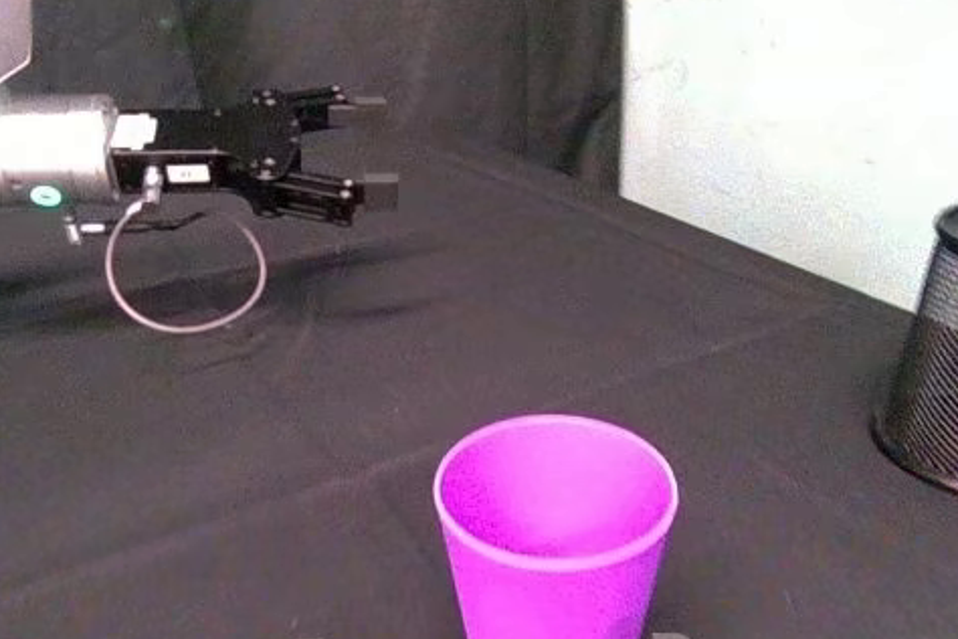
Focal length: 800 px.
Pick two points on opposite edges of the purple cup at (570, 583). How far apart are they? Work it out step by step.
Physical size ≈ 5.3 cm
Endpoints: (447, 549), (645, 605)
Apparent size = √((645 - 447)² + (605 - 549)²) = 206 px
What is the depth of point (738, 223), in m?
0.934
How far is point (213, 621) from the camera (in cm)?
28.8
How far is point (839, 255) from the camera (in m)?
0.813
